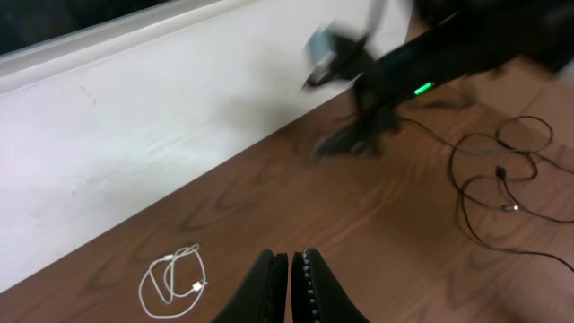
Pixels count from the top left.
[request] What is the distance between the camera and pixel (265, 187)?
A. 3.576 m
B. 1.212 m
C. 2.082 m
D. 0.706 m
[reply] D
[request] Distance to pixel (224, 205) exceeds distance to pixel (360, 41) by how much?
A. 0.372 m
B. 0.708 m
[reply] A
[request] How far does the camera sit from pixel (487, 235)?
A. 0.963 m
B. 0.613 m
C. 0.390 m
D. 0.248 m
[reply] B
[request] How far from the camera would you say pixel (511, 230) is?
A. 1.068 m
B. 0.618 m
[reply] B
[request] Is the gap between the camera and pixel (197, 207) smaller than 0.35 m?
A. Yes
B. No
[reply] B
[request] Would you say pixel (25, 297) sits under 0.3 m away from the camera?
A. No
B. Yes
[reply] A
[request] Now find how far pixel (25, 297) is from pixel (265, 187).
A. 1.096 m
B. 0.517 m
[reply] B
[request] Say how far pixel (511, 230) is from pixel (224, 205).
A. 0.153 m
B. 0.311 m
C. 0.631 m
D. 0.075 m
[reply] C
